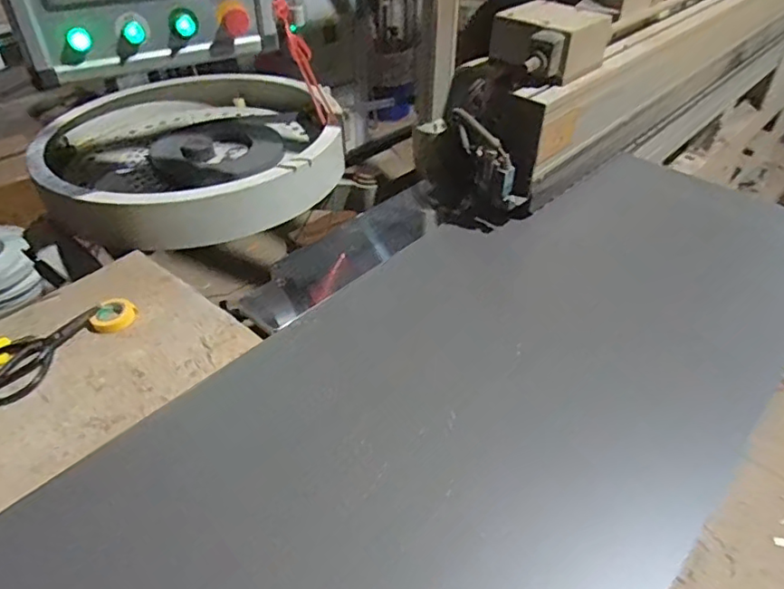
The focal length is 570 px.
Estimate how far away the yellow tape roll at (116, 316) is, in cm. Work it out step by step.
Opposite edges: (89, 318), (137, 318)
True size ≈ 7.4 cm
Apparent size = 137 − 89 = 48 px
Depth = focal length × true size / apparent size = 570 × 7.4 / 48 = 87.9 cm
